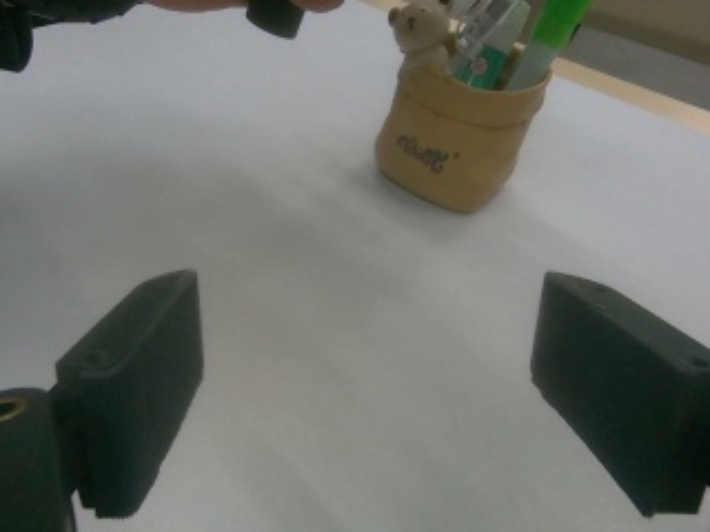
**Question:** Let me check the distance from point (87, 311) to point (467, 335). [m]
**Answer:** 0.177 m

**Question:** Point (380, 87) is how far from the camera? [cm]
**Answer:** 39.5 cm

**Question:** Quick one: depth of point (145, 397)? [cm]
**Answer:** 6.9 cm

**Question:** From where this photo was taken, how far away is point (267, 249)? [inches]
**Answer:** 10.1 in

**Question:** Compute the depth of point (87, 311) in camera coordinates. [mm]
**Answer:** 216 mm

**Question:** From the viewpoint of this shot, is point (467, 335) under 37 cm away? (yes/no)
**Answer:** yes

